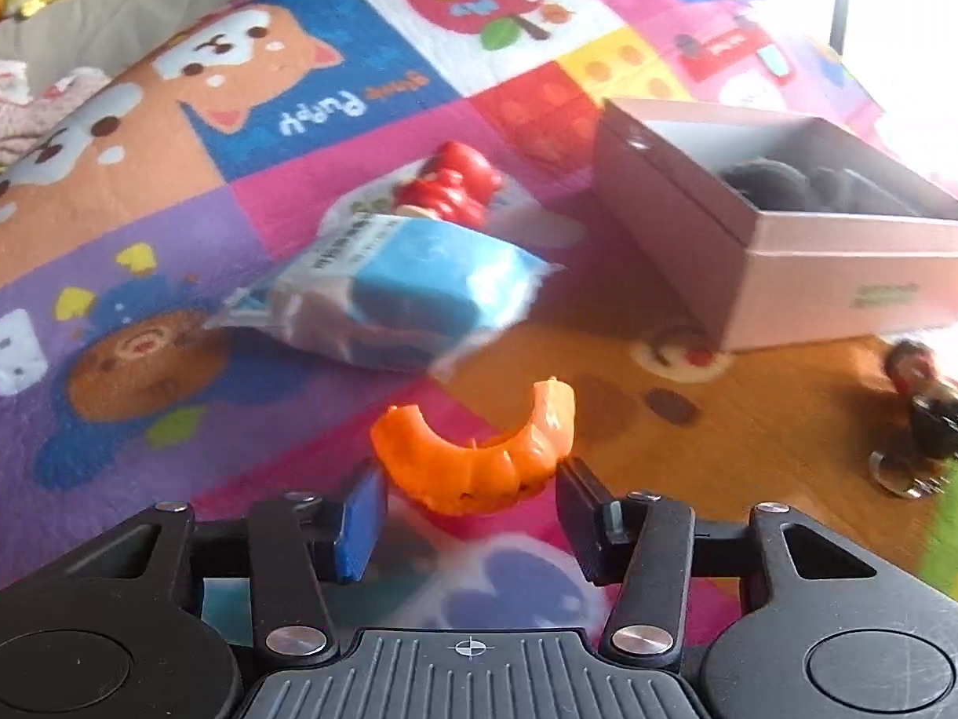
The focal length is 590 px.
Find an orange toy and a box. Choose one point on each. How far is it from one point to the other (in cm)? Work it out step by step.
Orange toy: pixel (486, 477), depth ≈ 13.0 cm
Box: pixel (760, 279), depth ≈ 22.7 cm
Offset across the image ≈ 13.2 cm
Depth offset = 22.7 - 13.0 = 9.7 cm
Straight-line distance = sqrt(offset across the image^2 + depth offset^2) = sqrt(13.2^2 + 9.7^2) = 16.4 cm
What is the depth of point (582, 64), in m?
0.458
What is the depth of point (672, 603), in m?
0.069
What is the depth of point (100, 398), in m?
0.221
